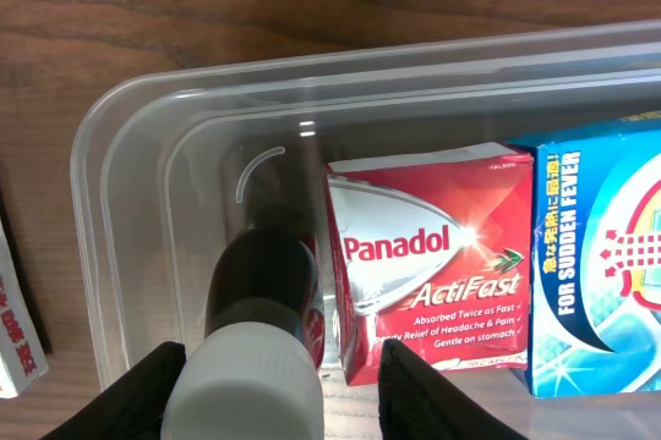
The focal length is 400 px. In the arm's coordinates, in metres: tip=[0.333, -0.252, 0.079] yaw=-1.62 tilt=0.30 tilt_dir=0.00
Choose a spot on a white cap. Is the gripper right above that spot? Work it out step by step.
White cap: pixel (246, 395)
Spot straight below the gripper: (268, 361)
Offset right in the image ≈ -0.002 m
Offset up in the image ≈ 0.008 m, after correcting for the viewing angle (in raw pixels, the point is below the landing spot)
Image right, in the arm's axes = (cos(yaw), sin(yaw)) = (cos(-1.62), sin(-1.62)) = (-0.049, -0.999)
Image up, in the arm's axes = (-sin(yaw), cos(yaw)) = (0.999, -0.049)
Move = offset right * image right + offset up * image up = -0.002 * (-0.049, -0.999) + 0.008 * (0.999, -0.049) = (0.008, 0.002) m
Target = tip + move = (0.333, -0.252) + (0.008, 0.002) = (0.341, -0.250) m
Distance to move = sqrt(0.008^2 + 0.002^2) = 0.008 m
Lined up (within 0.02 m)? 0.008 < 0.02, so yes
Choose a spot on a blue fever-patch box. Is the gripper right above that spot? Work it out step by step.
Blue fever-patch box: pixel (594, 350)
Spot straight below the gripper: (268, 361)
Offset right in the image ≈ 0.122 m
Offset up in the image ≈ -0.022 m, after correcting for the viewing angle (in raw pixels, the point is above the landing spot)
Image right, in the arm's axes = (cos(yaw), sin(yaw)) = (cos(-1.62), sin(-1.62)) = (-0.049, -0.999)
Image up, in the arm's axes = (-sin(yaw), cos(yaw)) = (0.999, -0.049)
Move = offset right * image right + offset up * image up = 0.122 * (-0.049, -0.999) + (-0.022) * (0.999, -0.049) = (-0.028, -0.121) m
Target = tip + move = (0.333, -0.252) + (-0.028, -0.121) = (0.305, -0.373) m
Distance to move = sqrt((-0.028)^2 + (-0.121)^2) = 0.124 m
Lined up (within 0.02 m)? 0.124 >= 0.02, so no
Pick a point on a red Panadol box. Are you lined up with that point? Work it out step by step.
Red Panadol box: pixel (431, 208)
Spot straight below the gripper: (268, 361)
Offset right in the image ≈ 0.055 m
Offset up in the image ≈ 0.032 m
Image right, in the arm's axes = (cos(yaw), sin(yaw)) = (cos(-1.62), sin(-1.62)) = (-0.049, -0.999)
Image up, in the arm's axes = (-sin(yaw), cos(yaw)) = (0.999, -0.049)
Move = offset right * image right + offset up * image up = 0.055 * (-0.049, -0.999) + 0.032 * (0.999, -0.049) = (0.029, -0.057) m
Target = tip + move = (0.333, -0.252) + (0.029, -0.057) = (0.362, -0.309) m
Distance to move = sqrt(0.029^2 + (-0.057)^2) = 0.064 m
Lined up (within 0.02 m)? 0.064 >= 0.02, so no
